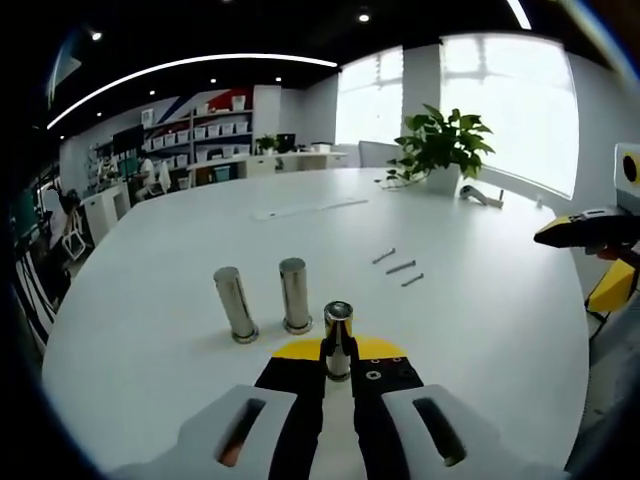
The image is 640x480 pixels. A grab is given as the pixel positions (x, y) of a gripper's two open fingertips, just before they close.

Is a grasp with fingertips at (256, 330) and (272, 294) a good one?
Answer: No

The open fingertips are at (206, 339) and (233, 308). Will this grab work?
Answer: No

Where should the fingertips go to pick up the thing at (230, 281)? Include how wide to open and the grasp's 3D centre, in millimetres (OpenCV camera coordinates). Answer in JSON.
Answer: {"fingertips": [[223, 319], [247, 292]], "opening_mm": 35, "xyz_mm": [-75, 47, 146]}

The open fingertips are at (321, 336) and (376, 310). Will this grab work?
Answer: No

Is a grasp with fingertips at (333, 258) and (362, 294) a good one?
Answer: No

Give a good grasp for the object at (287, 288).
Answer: [[269, 297], [322, 295]]

